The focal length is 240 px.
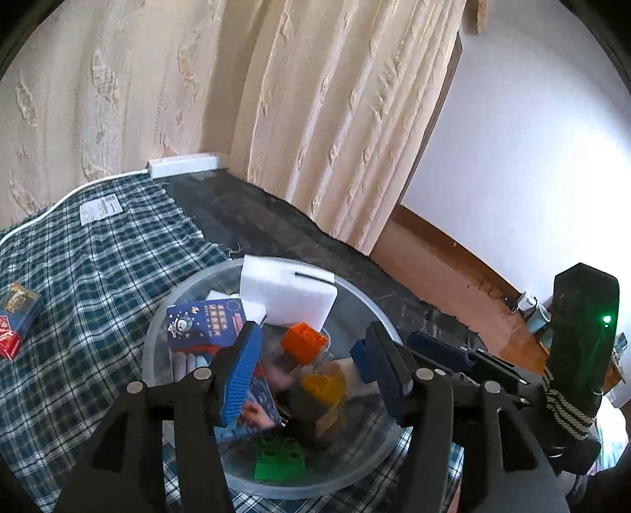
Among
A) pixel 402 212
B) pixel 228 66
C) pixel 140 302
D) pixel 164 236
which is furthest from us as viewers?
pixel 402 212

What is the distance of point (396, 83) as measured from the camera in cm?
67.0

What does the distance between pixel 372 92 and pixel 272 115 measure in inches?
18.03

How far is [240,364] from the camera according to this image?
84mm

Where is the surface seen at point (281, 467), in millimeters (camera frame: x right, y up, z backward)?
(-18, -128, -111)

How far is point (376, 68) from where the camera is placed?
2.044 feet

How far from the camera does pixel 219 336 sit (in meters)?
0.15

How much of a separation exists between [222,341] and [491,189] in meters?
2.58

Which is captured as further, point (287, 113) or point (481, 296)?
point (481, 296)

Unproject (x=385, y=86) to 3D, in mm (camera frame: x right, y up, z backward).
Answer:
(274, 651, -684)

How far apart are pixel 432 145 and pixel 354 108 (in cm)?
188.7

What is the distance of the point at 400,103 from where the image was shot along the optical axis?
0.91 metres

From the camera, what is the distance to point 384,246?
2056mm

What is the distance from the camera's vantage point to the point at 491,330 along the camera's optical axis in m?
1.61

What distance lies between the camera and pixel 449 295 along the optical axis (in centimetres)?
179.2

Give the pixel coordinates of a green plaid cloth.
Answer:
(99,268)

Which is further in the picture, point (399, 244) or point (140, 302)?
point (399, 244)

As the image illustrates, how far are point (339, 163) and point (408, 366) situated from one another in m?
0.82
